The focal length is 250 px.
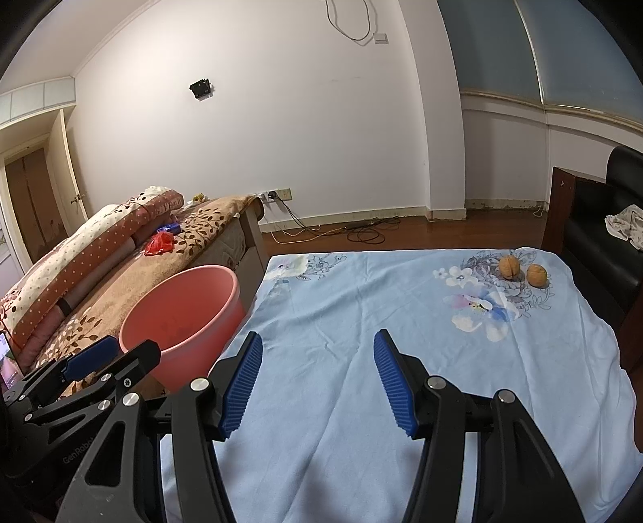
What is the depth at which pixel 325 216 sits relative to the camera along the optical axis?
73.13 inches

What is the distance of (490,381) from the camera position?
186 mm

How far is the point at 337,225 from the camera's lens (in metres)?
1.835

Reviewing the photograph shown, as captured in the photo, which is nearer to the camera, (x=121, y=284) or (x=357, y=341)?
(x=357, y=341)

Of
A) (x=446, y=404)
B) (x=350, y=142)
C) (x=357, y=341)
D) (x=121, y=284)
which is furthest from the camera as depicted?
(x=350, y=142)

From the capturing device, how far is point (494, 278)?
312 millimetres

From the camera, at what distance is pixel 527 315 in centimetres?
23.7

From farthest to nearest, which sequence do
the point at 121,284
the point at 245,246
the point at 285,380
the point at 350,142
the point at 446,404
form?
the point at 350,142
the point at 245,246
the point at 121,284
the point at 285,380
the point at 446,404

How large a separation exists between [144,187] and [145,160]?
27.4cm

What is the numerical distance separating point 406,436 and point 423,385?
0.488ft

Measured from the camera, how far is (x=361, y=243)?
5.107ft

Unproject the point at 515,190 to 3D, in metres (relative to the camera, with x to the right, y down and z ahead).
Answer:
(1.679, -0.639, 1.618)

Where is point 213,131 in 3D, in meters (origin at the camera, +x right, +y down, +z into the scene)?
(-0.819, -1.002, 1.584)

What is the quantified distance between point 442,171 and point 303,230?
3.632ft

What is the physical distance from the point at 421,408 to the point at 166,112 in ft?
7.617

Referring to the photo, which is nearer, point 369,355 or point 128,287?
point 369,355

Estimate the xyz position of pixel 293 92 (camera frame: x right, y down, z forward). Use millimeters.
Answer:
(-188, -1163, 1417)

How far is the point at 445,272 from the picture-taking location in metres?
0.347

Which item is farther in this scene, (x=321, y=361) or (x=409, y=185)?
(x=409, y=185)

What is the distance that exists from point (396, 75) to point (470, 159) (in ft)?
2.795

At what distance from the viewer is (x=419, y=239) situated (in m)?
1.486

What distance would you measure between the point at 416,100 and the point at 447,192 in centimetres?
68.0

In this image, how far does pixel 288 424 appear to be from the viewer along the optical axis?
0.648ft
